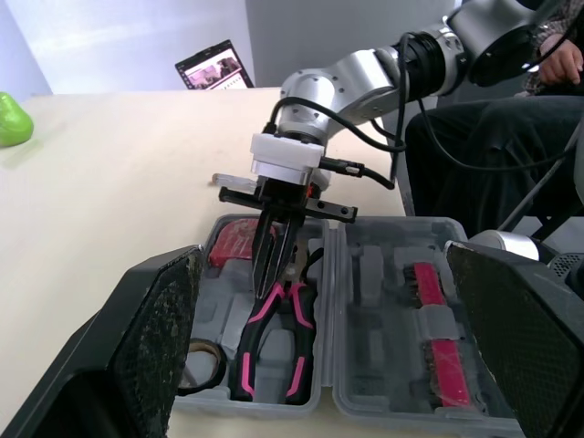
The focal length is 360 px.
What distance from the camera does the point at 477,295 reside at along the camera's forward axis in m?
0.088

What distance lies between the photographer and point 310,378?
0.242 metres

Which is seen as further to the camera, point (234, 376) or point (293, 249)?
point (293, 249)

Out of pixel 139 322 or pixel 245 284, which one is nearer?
pixel 139 322

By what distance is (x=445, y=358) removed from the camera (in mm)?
238

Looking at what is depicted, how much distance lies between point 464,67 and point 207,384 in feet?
1.097

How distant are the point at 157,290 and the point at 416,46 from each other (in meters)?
0.319

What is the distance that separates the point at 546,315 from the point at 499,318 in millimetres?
16

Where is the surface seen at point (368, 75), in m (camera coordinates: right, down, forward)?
(0.061, -0.124, 0.300)

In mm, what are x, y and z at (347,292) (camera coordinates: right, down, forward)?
(43, 59, 300)

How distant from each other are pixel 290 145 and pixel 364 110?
0.304 feet

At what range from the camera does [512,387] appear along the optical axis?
2.91 inches

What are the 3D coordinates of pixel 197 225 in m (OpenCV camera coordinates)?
(-0.109, 0.004, 0.401)

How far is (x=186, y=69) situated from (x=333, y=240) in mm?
786

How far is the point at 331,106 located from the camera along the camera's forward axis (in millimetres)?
301

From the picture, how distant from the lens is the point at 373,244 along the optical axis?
344 millimetres

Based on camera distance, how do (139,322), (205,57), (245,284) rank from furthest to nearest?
(205,57) → (245,284) → (139,322)

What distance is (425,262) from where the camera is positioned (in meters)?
0.311

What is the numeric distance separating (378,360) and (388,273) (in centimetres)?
8.3

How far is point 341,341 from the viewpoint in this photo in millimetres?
261

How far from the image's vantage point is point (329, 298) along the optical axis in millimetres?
293

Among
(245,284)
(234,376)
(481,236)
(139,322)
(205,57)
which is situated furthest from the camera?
(205,57)

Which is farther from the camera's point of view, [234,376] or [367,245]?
[367,245]
